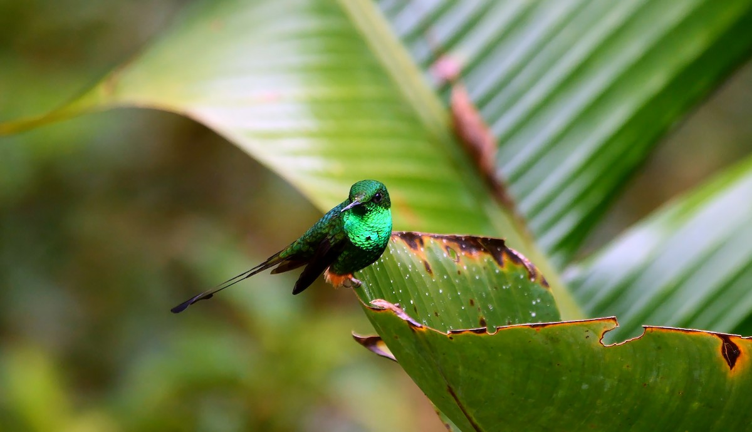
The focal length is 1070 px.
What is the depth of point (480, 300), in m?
0.39
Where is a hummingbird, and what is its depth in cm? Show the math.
Position in the image: (330, 243)
Edges: (173, 312), (390, 211)
Span in the image = sqrt((390 - 173)**2 + (312 - 211)**2) = 239 px
Real span ~ 9.5 cm
Distance = focal length * real span / span in the image = 1070 * 9.5 / 239 = 42.5 cm
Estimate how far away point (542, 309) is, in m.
0.39
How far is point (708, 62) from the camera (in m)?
0.56
